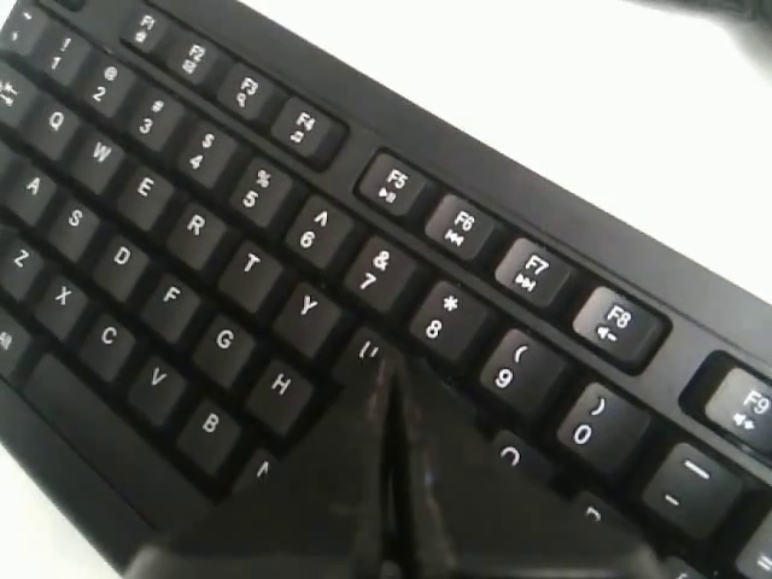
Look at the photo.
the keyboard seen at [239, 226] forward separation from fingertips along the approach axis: 4.8 cm
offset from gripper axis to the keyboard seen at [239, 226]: 3.9 cm left, then 2.9 cm up
